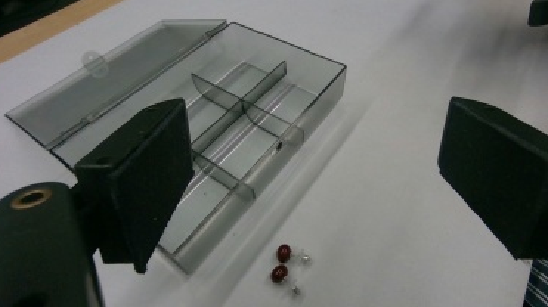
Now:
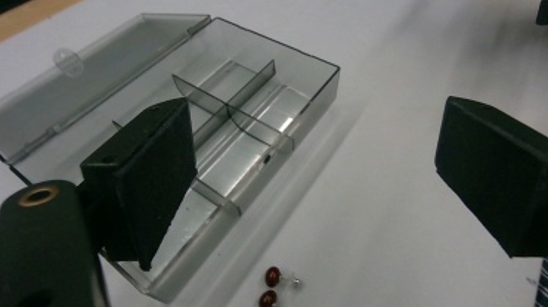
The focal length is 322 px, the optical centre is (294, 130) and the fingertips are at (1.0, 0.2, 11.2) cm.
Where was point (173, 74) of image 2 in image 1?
[192, 73]
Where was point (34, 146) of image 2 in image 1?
[70, 134]
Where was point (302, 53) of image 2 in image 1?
[311, 54]
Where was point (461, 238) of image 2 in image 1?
[461, 225]
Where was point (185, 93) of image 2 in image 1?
[203, 91]
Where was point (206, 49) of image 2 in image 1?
[222, 51]
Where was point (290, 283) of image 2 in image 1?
[299, 260]
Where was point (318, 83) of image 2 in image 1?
[325, 81]
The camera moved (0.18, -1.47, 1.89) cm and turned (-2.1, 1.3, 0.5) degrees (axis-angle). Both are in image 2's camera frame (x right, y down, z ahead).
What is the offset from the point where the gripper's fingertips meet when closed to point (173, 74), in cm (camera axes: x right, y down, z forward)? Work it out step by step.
In image 1: (192, 73)
Lens distortion: small
Without the rotation = (192, 73) rotated by (2.1, -1.3, -0.5) degrees = (183, 61)
Shift in y = 61 - 74 = -13 px
Pixels from centre = 61 - 130 = -69 px
Depth = (focal length * move down - pixels from centre * move ahead) / shift = (322 * (-1.47) - (-69) * 1.89) / (-13) = (-473.34 - (-130.41)) / (-13) = -342.93 / (-13) = 26.4 cm
Right of the camera = (x - centre x) * depth / focal length = (173 - 294) * 26.4 / 322 = -9.9 cm
Down from the camera = (y - centre y) * depth / focal length = (74 - 130) * 26.4 / 322 = -4.6 cm
Offset = (right, down, depth) - fingertips = (-9.9, -4.6, 26.4) - (1.0, 0.2, 11.2) = (-10.9, -4.8, 15.2) cm
Between the fingers? no
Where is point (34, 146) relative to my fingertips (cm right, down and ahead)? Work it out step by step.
In image 1: (70, 134)
Lens distortion: small
Without the rotation = (70, 134) rotated by (2.1, -1.3, -0.5) degrees = (59, 124)
Shift in x = 59 - 34 = 25 px
Pixels from centre = 59 - 294 = -235 px
Depth = (focal length * move right - pixels from centre * move ahead) / shift = (322 * 0.18 - (-235) * 1.89) / 25 = (57.96 - (-444.15)) / 25 = 502.11 / 25 = 20.1 cm
Right of the camera: about -16.4 cm
Down from the camera: about 1.1 cm
Offset = (right, down, depth) - fingertips = (-16.4, 1.1, 20.1) - (1.0, 0.2, 11.2) = (-17.4, 0.9, 8.9) cm
Between the fingers? no
